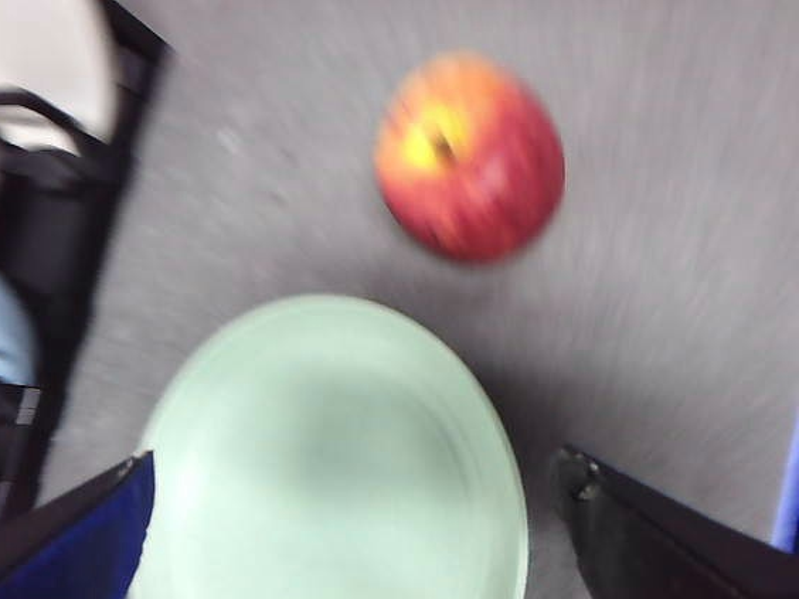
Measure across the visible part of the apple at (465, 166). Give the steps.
True size ≈ 7.1 cm
Endpoints: (421, 241), (518, 80)
Size in pixels = √((518 − 421)² + (241 − 80)²) = 188 px
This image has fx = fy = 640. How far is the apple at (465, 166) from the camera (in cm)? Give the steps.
Depth = focal length × true size / size in pixels = 640 × 7.1 / 188 = 24.2 cm
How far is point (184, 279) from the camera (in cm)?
39.0
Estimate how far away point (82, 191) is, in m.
0.421
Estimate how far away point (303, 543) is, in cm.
31.4
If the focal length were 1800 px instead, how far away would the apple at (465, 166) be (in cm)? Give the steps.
Depth = focal length × true size / size in pixels = 1800 × 7.1 / 188 = 68.0 cm
